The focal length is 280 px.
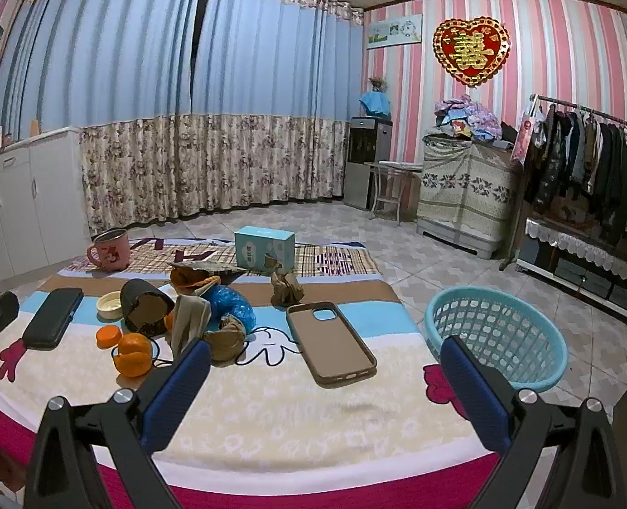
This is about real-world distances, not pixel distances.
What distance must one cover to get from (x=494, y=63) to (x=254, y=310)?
2828 millimetres

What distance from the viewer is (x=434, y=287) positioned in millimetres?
1471

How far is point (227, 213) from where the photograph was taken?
2627 mm

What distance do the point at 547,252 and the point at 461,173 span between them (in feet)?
3.013

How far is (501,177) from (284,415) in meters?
2.111

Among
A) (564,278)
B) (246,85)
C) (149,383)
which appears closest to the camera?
(149,383)

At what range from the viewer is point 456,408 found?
0.237 metres

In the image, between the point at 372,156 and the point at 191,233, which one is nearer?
the point at 191,233

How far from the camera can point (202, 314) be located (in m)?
0.297

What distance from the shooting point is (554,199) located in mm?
1602

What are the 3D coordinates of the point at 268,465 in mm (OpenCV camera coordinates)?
(-40, 177, 184)

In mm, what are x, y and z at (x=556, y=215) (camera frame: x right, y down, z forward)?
(1973, -321, 1621)

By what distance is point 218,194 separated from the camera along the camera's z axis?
2566 mm

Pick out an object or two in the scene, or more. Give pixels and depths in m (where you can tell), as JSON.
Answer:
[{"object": "light blue basket", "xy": [498, 337], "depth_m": 0.434}, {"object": "clothes rack", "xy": [604, 171]}, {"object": "crumpled blue bag", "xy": [230, 304], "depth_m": 0.360}, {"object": "brown phone case", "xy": [330, 343], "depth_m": 0.340}]

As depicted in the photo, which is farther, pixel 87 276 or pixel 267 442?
pixel 87 276

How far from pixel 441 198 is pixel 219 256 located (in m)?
2.018

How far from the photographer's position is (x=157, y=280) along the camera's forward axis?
0.460 metres

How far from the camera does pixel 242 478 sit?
0.167 metres
